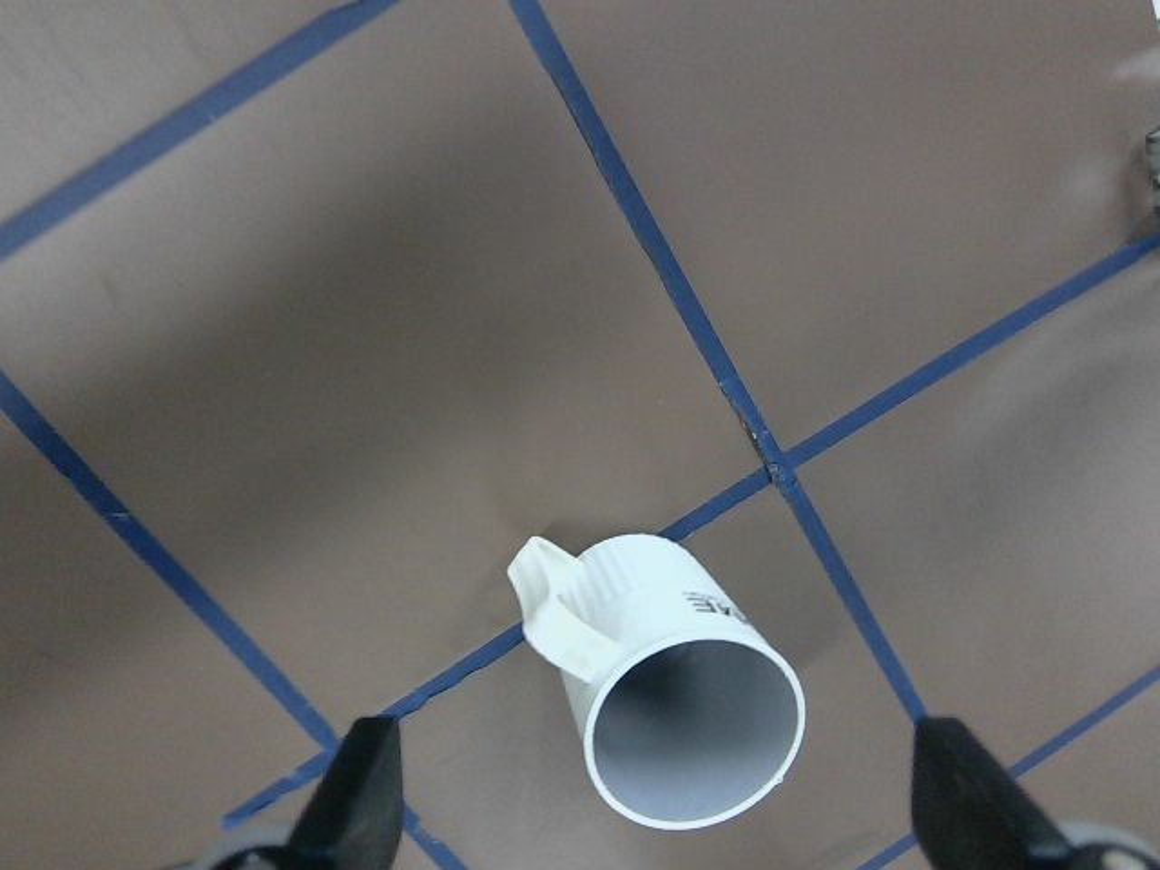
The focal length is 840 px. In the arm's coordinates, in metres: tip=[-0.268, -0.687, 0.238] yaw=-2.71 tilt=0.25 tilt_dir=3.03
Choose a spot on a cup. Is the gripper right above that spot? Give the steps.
Cup: pixel (698, 762)
Where the gripper would land: (507, 449)
Error right in the image ≈ 0.066 m
Error up in the image ≈ -0.124 m
Image right, in the arm's axes = (cos(yaw), sin(yaw)) = (cos(-2.71), sin(-2.71)) = (-0.908, -0.418)
Image up, in the arm's axes = (-sin(yaw), cos(yaw)) = (0.418, -0.908)
Move = error right * image right + error up * image up = 0.066 * (-0.908, -0.418) + (-0.124) * (0.418, -0.908) = (-0.112, 0.085) m
Target = tip + move = (-0.268, -0.687) + (-0.112, 0.085) = (-0.380, -0.602) m
Length of the move = sqrt((-0.112)^2 + 0.085^2) = 0.141 m
Lined up (within 0.02 m)? 0.141 >= 0.02, so no
